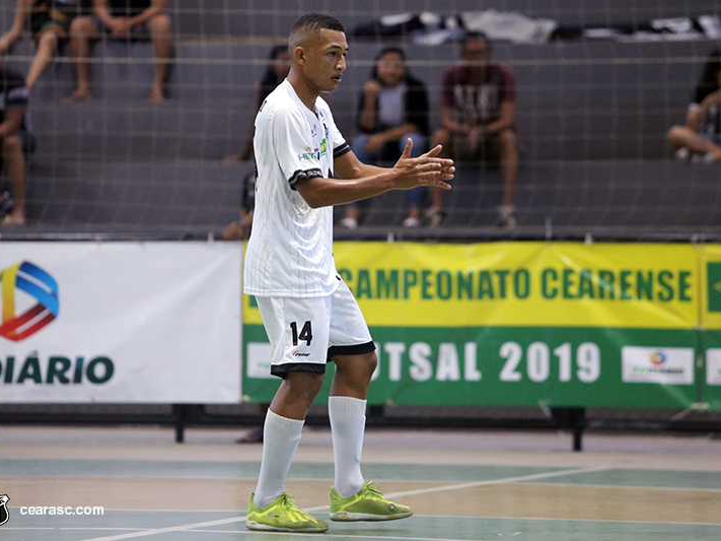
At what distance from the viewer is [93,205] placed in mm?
23884

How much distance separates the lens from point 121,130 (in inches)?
989

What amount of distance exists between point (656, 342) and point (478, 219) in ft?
22.6

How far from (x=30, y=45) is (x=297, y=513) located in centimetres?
1665

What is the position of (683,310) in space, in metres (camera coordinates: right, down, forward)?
(2.36, 0.29, 15.95)

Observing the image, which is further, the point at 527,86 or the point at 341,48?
the point at 527,86

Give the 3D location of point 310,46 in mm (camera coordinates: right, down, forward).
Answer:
(-216, -973, 9477)

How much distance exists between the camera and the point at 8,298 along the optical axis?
1649 centimetres

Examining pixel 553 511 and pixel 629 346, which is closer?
pixel 553 511

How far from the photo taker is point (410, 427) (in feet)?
55.3

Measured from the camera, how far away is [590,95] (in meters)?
25.2

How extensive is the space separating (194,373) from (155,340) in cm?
39

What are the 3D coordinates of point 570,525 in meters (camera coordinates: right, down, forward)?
(0.93, 1.13, 9.65)

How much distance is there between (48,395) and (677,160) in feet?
29.8

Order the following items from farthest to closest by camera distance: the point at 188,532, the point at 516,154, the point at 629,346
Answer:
the point at 516,154
the point at 629,346
the point at 188,532

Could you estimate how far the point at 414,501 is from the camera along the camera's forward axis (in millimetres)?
11132

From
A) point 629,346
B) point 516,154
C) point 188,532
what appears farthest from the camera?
point 516,154

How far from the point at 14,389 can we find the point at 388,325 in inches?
113

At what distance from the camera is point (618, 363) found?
1603 centimetres

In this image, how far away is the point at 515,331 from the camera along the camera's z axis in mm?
16200

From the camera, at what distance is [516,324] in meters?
16.2

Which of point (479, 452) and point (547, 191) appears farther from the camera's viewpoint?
point (547, 191)

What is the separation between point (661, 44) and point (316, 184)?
16972 mm
